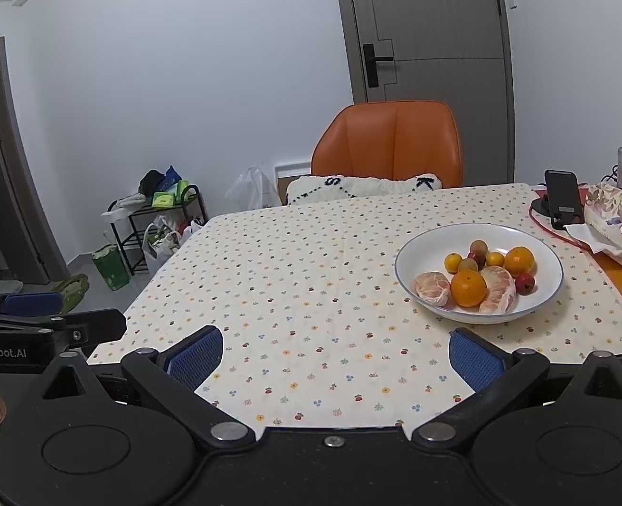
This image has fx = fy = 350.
**distance from camera to point (x=558, y=302)?**
approximately 34.1 cm

**closest to cam between point (x=523, y=203) and point (x=562, y=31)?**
point (x=523, y=203)

**Do you think point (x=614, y=78) or point (x=279, y=293) is closer to the camera?**
point (x=279, y=293)

**I need the actual distance from point (x=558, y=302) to point (x=421, y=157), not the on-screen one.**
approximately 67.7 cm

**Determine whether point (x=155, y=101) is located at a distance greater than 400 cm from the camera.**
no

